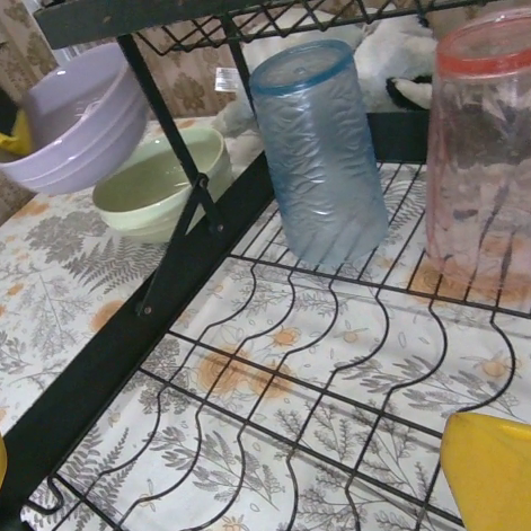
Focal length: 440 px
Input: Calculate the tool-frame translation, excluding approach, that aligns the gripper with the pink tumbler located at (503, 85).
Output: 13.4 cm right; 6.4 cm up.
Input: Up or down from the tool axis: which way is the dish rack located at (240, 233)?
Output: Down.
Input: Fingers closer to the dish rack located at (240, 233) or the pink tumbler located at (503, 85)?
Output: The pink tumbler.
